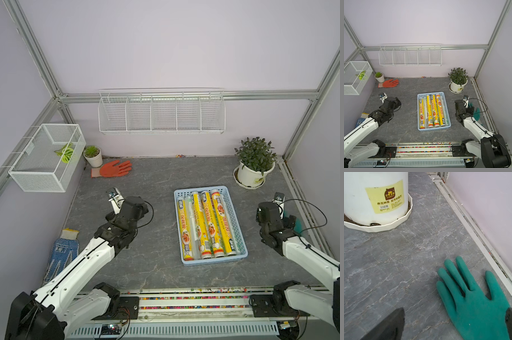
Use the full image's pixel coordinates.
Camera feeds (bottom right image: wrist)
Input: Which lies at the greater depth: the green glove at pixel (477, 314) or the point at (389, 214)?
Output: the point at (389, 214)
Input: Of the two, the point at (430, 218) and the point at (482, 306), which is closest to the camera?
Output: the point at (482, 306)
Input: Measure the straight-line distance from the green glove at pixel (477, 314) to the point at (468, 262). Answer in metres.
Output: 0.106 metres
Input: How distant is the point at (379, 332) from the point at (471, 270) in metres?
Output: 0.202 metres
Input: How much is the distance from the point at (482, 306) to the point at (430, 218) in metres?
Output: 0.235 metres
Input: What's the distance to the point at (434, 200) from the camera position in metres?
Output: 0.348 metres
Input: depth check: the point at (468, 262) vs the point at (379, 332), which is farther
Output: the point at (468, 262)
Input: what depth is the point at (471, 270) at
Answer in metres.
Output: 0.235 metres
